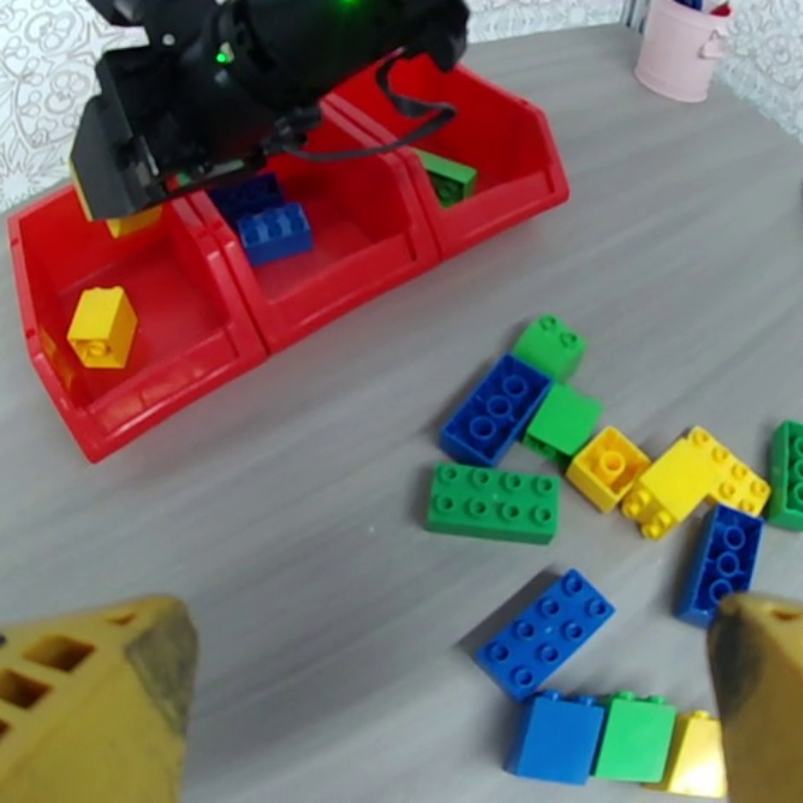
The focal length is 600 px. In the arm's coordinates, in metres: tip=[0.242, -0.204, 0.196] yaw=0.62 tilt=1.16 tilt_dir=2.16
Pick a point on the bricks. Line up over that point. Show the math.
Bricks: pixel (495, 501)
Spot straight below the gripper: (416, 715)
Gap right in the picture ≈ 0.037 m
Gap up in the picture ≈ 0.105 m
Picture right, in the arm's axes = (cos(yaw), sin(yaw)) = (cos(0.62), sin(0.62)) = (0.814, 0.581)
Picture up, in the arm's axes = (-sin(yaw), cos(yaw)) = (-0.581, 0.814)
Move = gap right × picture right + gap up × picture up = 0.037 × (0.814, 0.581) + 0.105 × (-0.581, 0.814) = (-0.031, 0.107) m
Goal = tip + move = (0.242, -0.204) + (-0.031, 0.107) = (0.211, -0.097) m
Distance to move = √((-0.031)² + 0.107²) = 0.111 m
Lined up before the move (within 0.02 m)? 0.111 ≥ 0.02, so no
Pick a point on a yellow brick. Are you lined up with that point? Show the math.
Yellow brick: pixel (103, 327)
Spot straight below the gripper: (416, 715)
Gap right in the picture ≈ -0.196 m
Gap up in the picture ≈ 0.192 m
Picture right, in the arm's axes = (cos(yaw), sin(yaw)) = (cos(0.62), sin(0.62)) = (0.814, 0.581)
Picture up, in the arm's axes = (-sin(yaw), cos(yaw)) = (-0.581, 0.814)
Move = gap right × picture right + gap up × picture up = -0.196 × (0.814, 0.581) + 0.192 × (-0.581, 0.814) = (-0.271, 0.042) m
Goal = tip + move = (0.242, -0.204) + (-0.271, 0.042) = (-0.029, -0.162) m
Distance to move = √((-0.271)² + 0.042²) = 0.274 m
Lined up (within 0.02 m)? 0.274 ≥ 0.02, so no
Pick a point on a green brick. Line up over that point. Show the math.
Green brick: pixel (450, 176)
Spot straight below the gripper: (416, 715)
Gap right in the picture ≈ 0.016 m
Gap up in the picture ≈ 0.337 m
Picture right, in the arm's axes = (cos(yaw), sin(yaw)) = (cos(0.62), sin(0.62)) = (0.814, 0.581)
Picture up, in the arm's axes = (-sin(yaw), cos(yaw)) = (-0.581, 0.814)
Move = gap right × picture right + gap up × picture up = 0.016 × (0.814, 0.581) + 0.337 × (-0.581, 0.814) = (-0.183, 0.284) m
Goal = tip + move = (0.242, -0.204) + (-0.183, 0.284) = (0.059, 0.080) m
Distance to move = √((-0.183)² + 0.284²) = 0.338 m
Lined up before the move (within 0.02 m)? 0.338 ≥ 0.02, so no
